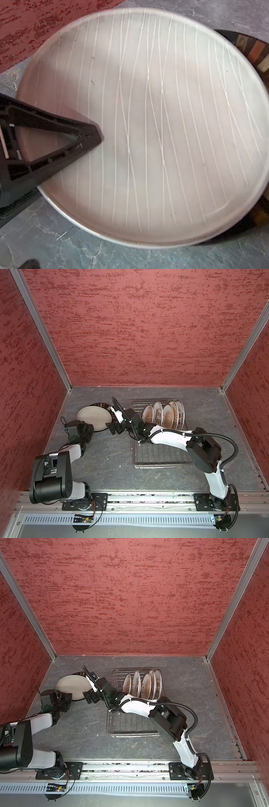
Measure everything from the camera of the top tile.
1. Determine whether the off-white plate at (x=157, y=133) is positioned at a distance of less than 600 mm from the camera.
yes
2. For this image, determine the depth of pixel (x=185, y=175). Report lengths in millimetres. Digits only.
237
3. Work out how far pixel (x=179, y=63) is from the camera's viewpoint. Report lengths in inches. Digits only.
10.4
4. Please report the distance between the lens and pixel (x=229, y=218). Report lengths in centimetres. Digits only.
20.5
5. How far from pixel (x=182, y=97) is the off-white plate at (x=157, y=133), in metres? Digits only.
0.038
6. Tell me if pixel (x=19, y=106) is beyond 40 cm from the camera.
no
